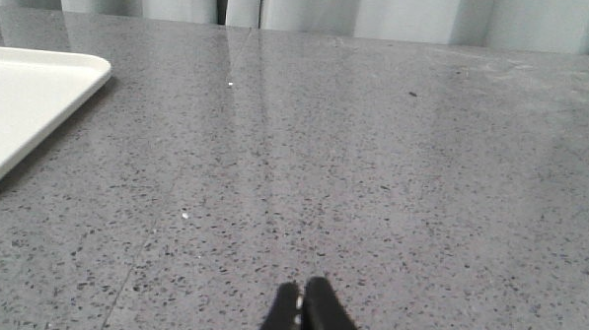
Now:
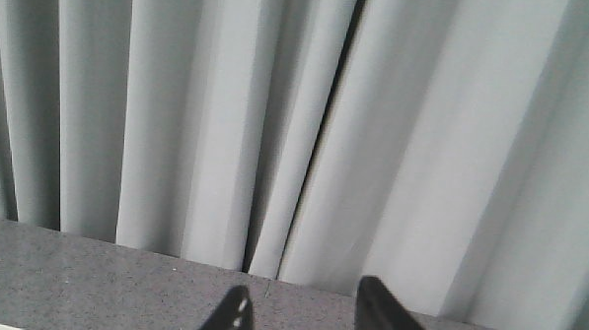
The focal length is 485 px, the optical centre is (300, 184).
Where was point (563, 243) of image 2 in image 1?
out of view
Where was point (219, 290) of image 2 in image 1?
[192, 35]
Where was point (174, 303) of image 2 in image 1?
[139, 42]
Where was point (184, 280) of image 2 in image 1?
[149, 30]
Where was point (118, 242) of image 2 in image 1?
[66, 12]
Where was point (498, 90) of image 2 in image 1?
out of view
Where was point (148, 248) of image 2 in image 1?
[102, 17]
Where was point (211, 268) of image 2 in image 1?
[180, 24]
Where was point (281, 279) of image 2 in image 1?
[264, 27]
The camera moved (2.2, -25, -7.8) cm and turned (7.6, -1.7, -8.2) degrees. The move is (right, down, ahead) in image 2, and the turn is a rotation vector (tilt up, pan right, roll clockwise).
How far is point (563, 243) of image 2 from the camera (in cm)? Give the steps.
In image 1: out of view, so can't triangulate
Estimated depth ≈ 64.5 cm
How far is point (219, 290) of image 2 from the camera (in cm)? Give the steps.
In image 1: (192, 35)
Lens distortion: small
Without the rotation = (192, 35) rotated by (-7.6, 1.7, 8.2) degrees = (227, 91)
Disparity in y = 91 − 290 = -199 px
Pixels from centre = 91 − 184 = -93 px
Depth = (focal length × move down − pixels from centre × move ahead) ÷ disparity = (485 × (-25) − (-93) × (-7.8)) ÷ (-199) = (-12125 − 725.4) ÷ (-199) = -12850.4 ÷ (-199) = 64.6 cm
